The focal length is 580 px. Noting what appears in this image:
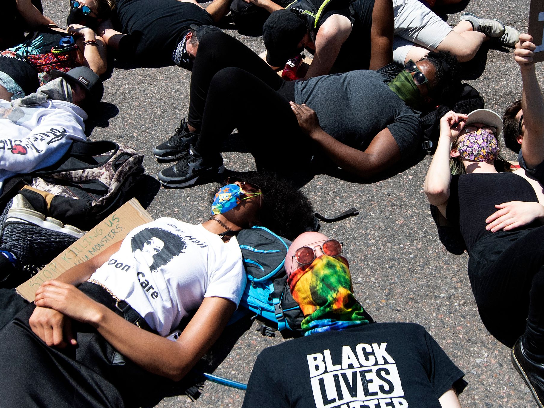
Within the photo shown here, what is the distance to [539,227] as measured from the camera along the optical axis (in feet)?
8.89

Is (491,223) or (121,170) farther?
(121,170)

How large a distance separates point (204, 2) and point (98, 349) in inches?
182

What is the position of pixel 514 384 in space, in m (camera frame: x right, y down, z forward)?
(1.18, 0.86, 2.87)

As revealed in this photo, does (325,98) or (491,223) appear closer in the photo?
(491,223)

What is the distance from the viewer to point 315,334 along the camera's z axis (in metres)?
2.75

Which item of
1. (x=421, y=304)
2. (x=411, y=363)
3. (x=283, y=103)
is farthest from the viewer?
(x=283, y=103)

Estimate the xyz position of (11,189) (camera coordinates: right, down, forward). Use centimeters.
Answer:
(-167, -12, 391)

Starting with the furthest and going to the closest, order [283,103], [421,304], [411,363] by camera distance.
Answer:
[283,103] → [421,304] → [411,363]

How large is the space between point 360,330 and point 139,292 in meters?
1.09

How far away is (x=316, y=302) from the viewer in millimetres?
2856

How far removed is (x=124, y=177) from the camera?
3971 mm

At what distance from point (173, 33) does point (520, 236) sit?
12.3 ft

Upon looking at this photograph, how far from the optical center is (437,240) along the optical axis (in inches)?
142

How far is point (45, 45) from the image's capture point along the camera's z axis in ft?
17.0

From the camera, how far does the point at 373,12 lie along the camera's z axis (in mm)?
4513

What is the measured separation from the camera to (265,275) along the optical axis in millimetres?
3232

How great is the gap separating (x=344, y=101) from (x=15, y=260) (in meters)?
2.30

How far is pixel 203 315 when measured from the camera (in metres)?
2.95

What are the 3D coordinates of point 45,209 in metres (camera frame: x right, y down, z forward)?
(-1.37, 0.00, 3.70)

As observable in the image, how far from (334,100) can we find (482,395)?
7.00 ft

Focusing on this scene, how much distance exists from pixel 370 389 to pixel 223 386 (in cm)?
87

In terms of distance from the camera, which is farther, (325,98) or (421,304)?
(325,98)
